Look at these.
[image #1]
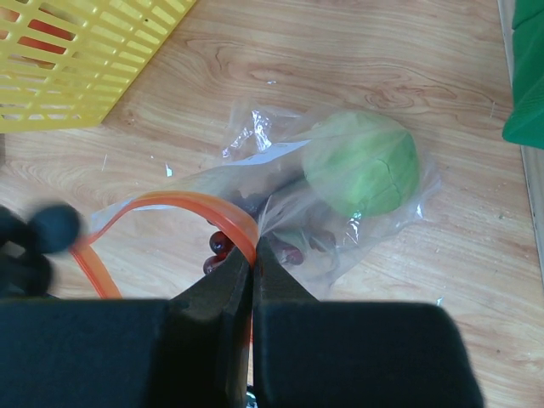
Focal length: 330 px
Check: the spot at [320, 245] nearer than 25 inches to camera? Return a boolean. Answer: True
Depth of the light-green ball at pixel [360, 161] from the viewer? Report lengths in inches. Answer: Around 10.6 inches.
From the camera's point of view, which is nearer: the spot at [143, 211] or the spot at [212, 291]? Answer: The spot at [212, 291].
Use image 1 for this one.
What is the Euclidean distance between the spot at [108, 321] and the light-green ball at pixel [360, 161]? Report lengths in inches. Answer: Around 10.1 inches.
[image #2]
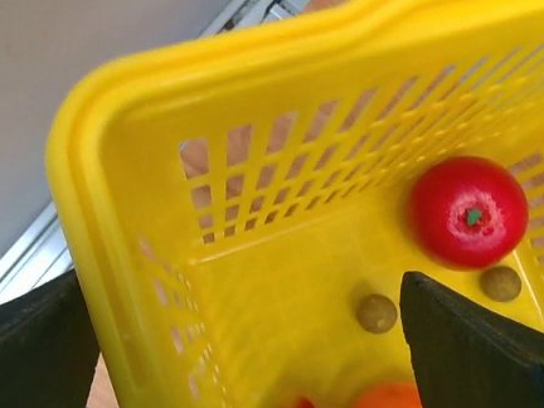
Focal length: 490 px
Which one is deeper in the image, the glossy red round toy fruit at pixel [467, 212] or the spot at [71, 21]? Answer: The glossy red round toy fruit at pixel [467, 212].
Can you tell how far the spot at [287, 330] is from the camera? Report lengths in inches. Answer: Around 13.5 inches.
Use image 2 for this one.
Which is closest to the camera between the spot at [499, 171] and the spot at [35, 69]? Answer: The spot at [35, 69].
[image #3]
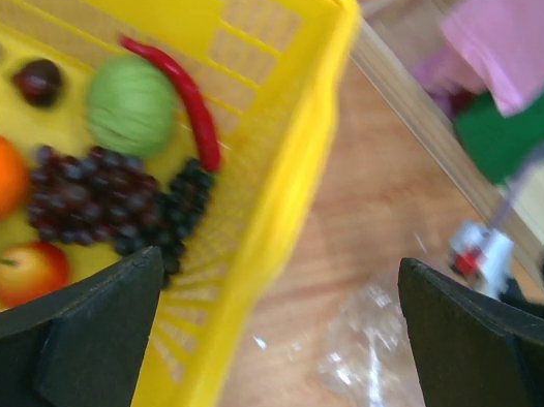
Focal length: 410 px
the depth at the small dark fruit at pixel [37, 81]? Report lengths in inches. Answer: Around 15.9 inches.
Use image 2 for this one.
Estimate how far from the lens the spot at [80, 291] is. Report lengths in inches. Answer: Around 4.7 inches.
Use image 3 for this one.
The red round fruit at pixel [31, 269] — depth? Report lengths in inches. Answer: Around 13.0 inches.
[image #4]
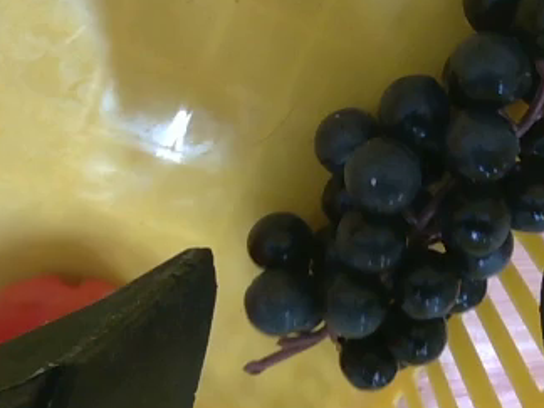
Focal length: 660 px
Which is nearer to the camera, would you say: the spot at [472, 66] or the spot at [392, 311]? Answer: The spot at [472, 66].
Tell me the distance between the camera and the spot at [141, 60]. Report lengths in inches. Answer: Around 6.7 inches.
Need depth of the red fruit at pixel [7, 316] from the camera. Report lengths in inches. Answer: Around 7.2 inches.
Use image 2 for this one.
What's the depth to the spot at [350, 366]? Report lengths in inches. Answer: Around 13.7 inches.
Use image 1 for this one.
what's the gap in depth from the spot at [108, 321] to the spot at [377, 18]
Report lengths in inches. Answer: Around 11.2 inches.
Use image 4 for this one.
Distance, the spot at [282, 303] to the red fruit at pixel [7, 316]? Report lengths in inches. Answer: Around 2.8 inches.
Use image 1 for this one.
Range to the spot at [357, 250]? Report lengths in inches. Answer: Around 13.6 inches.
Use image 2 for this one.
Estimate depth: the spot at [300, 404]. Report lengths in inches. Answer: Around 12.6 inches.
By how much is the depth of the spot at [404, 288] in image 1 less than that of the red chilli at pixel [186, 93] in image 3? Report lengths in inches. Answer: 2.5 inches.
